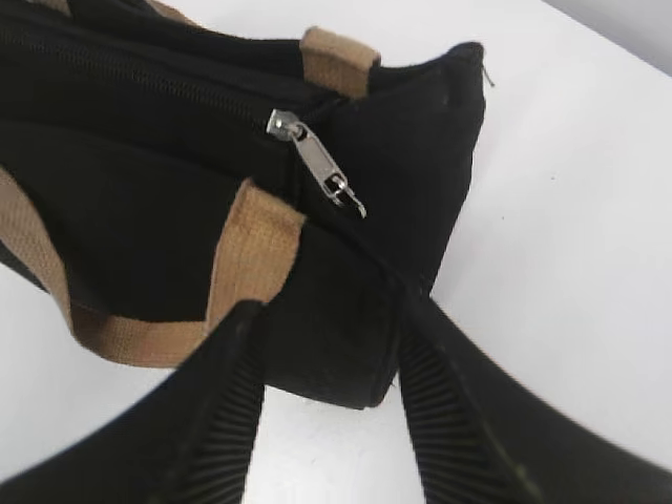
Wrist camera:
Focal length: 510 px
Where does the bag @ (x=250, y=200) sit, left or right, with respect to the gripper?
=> left
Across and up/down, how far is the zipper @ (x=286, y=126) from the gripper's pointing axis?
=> left by 13 mm, then up by 40 mm
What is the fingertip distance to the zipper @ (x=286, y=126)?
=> roughly 64 mm
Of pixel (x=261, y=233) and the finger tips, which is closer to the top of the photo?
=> pixel (x=261, y=233)
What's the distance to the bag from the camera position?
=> roughly 150 mm
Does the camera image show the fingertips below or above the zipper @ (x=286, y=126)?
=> below
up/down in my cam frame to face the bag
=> up
